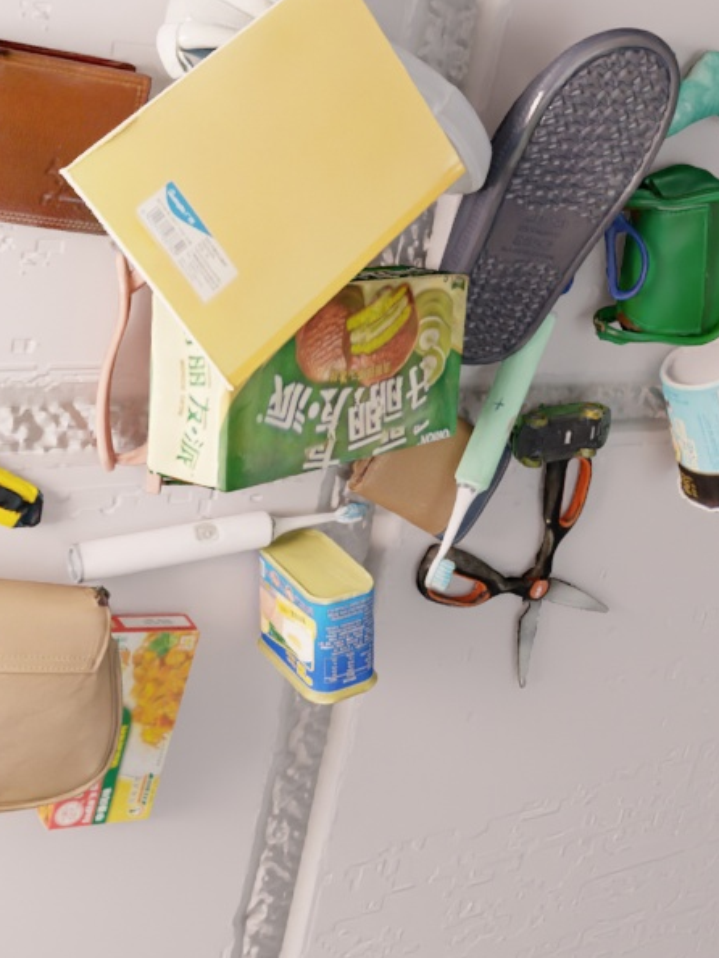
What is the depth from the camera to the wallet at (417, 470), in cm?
109.3
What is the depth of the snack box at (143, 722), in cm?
102.1
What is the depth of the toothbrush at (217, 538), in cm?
101.1
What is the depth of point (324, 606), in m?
1.010
